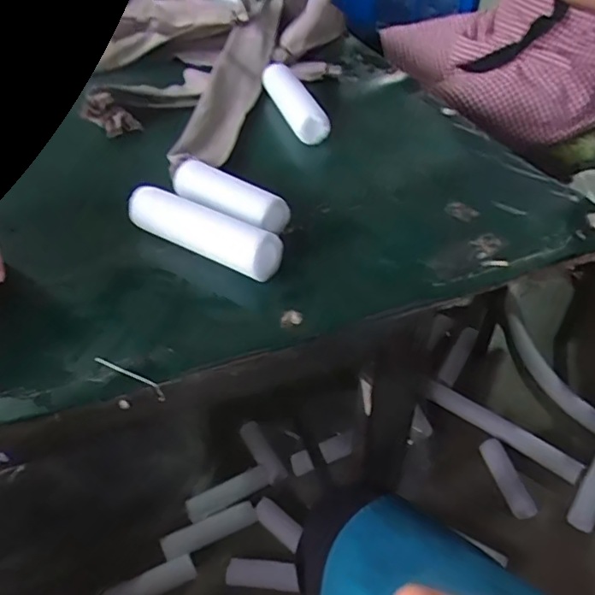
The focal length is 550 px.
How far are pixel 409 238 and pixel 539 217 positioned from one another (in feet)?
0.46

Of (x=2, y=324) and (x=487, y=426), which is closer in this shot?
(x=2, y=324)

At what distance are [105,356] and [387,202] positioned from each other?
0.34 m

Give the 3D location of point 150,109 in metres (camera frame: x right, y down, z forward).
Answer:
(-0.208, -0.266, 0.782)

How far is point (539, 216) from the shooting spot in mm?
584

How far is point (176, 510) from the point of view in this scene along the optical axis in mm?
1015

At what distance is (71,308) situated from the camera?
49.5cm

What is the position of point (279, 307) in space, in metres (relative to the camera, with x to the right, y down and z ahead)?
(-0.016, 0.009, 0.492)

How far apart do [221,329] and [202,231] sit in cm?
11.0

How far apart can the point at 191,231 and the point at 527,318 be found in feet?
3.86

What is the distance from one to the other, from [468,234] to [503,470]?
734 mm

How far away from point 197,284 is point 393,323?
0.19 metres

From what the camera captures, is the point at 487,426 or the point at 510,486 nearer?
the point at 510,486

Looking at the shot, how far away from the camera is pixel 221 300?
1.640ft

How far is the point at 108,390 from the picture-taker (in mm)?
437

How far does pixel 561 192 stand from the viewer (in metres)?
0.61

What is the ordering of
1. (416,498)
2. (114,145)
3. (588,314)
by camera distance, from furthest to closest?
(588,314) > (416,498) > (114,145)

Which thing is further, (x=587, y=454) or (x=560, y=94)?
(x=587, y=454)

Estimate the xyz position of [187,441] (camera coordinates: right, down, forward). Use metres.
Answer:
(-0.196, 0.257, 0.985)

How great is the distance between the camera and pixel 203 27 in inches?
39.07

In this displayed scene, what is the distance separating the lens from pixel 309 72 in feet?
2.94

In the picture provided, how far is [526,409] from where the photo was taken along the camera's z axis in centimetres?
130.7

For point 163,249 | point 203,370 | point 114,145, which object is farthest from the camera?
point 114,145
